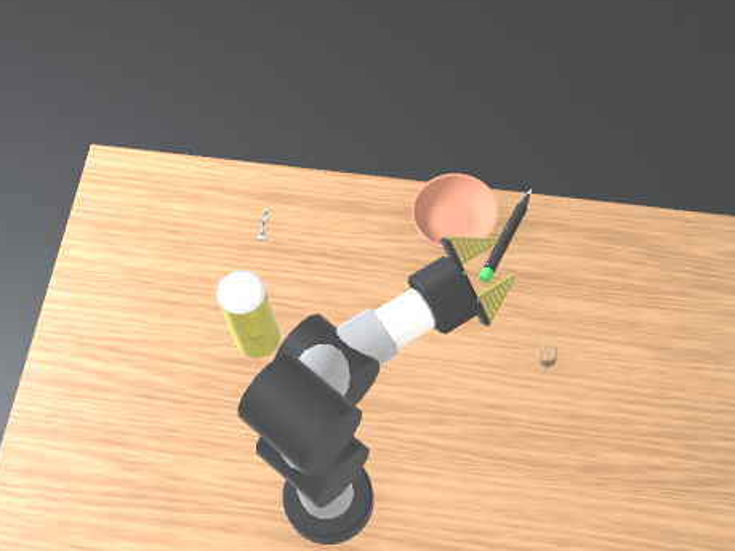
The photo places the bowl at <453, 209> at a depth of 5 feet.
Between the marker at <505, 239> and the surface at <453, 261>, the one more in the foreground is the surface at <453, 261>.
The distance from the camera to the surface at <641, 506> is 4 feet.
